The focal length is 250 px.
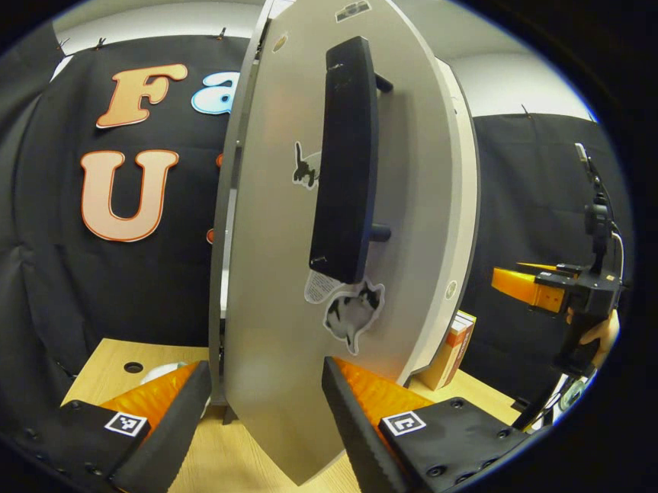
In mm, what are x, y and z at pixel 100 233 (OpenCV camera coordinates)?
(-632, -51, 461)

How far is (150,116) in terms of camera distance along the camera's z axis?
1.570 ft

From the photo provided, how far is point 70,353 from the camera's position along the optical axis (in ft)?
1.26

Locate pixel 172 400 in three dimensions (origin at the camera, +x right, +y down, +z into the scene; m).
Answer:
(-0.064, 0.080, 0.071)

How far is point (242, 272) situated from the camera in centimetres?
26.1

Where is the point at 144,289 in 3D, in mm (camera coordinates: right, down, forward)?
(-529, 146, 550)

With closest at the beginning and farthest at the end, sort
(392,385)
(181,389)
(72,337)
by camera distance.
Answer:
(181,389) → (392,385) → (72,337)

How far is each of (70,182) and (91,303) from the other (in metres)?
0.45

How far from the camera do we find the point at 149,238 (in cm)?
53.9

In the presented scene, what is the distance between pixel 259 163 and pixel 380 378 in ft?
0.79

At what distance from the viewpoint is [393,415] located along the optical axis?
77 mm

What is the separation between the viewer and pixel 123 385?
335 millimetres

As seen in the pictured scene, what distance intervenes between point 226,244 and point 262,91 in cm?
22.9

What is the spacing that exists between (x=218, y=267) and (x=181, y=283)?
44.2cm

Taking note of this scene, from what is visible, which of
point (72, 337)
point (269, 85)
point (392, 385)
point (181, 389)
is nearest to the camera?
point (181, 389)

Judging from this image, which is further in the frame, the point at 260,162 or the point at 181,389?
the point at 260,162

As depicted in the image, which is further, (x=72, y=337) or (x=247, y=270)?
(x=72, y=337)

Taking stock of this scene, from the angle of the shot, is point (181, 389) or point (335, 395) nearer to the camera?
point (181, 389)

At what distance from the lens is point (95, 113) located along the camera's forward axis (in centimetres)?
37.5

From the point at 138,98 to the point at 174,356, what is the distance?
0.94 meters

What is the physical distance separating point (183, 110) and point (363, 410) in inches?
32.56

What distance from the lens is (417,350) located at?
0.373 ft

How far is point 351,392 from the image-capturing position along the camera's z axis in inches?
3.92
